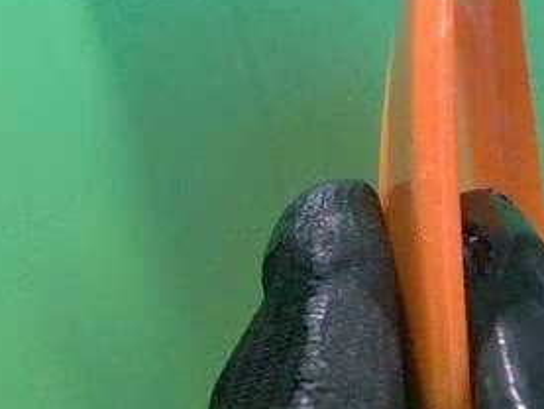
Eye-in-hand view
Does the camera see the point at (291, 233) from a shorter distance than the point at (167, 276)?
Yes

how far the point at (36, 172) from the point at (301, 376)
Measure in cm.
31.5 centimeters

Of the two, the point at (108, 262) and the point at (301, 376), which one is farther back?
The point at (108, 262)

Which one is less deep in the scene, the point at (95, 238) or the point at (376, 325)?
The point at (376, 325)

